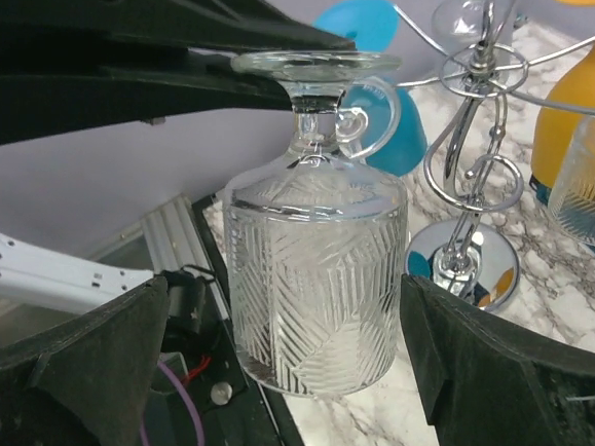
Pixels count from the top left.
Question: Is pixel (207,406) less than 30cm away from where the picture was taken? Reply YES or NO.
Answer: NO.

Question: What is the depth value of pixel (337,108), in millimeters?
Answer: Depth: 136mm.

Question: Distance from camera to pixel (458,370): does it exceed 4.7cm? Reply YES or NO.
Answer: YES.

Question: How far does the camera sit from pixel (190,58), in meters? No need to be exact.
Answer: That's 0.14m.

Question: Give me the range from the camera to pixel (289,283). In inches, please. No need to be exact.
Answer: 5in from the camera.

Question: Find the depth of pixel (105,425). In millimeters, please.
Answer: Around 99mm.

